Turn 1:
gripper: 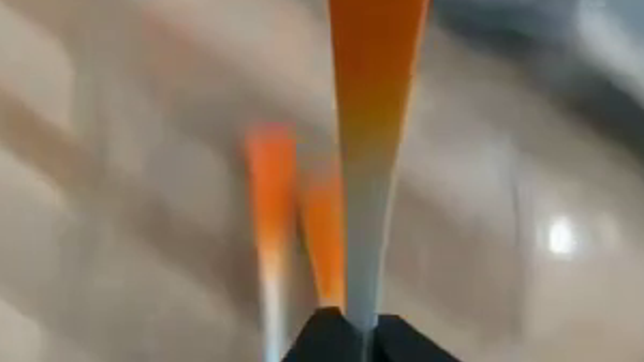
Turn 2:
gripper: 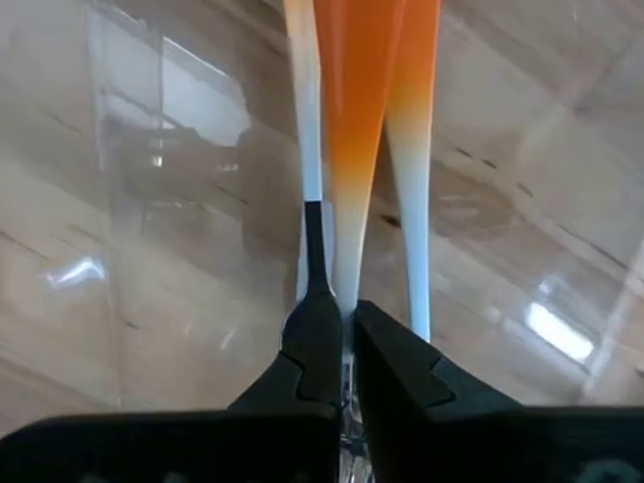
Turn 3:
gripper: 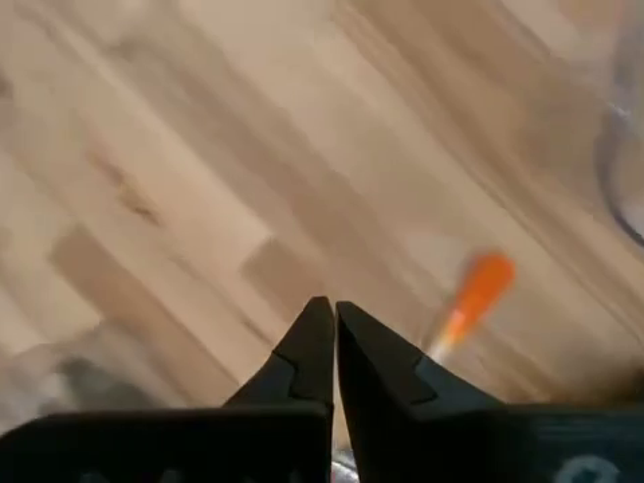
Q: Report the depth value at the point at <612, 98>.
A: 8.0 in.
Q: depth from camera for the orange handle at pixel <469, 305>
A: 9.3 in.
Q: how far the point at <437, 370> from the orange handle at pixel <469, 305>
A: 7.0 in.
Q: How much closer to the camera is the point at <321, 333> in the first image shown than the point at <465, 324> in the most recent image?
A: 5.7 in.
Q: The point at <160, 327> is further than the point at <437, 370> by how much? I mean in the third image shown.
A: 8.3 in.
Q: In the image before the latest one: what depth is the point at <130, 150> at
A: 4.4 in.
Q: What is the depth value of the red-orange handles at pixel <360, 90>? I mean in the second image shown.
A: 3.9 in.
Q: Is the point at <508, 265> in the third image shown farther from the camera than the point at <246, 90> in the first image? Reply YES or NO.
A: NO.
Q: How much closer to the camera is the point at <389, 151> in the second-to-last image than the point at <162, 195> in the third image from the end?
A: 5.7 in.
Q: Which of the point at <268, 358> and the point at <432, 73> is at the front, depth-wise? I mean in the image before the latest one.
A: The point at <432, 73>.
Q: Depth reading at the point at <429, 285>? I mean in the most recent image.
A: 9.4 in.
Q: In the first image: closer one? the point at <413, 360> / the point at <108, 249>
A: The point at <413, 360>.
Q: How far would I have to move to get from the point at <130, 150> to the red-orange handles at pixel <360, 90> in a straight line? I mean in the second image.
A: 2.4 in.
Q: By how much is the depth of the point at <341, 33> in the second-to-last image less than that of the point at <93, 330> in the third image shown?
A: 7.7 in.
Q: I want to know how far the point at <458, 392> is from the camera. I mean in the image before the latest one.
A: 2.5 in.
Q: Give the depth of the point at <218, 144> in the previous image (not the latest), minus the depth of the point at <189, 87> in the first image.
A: -6.1 in.
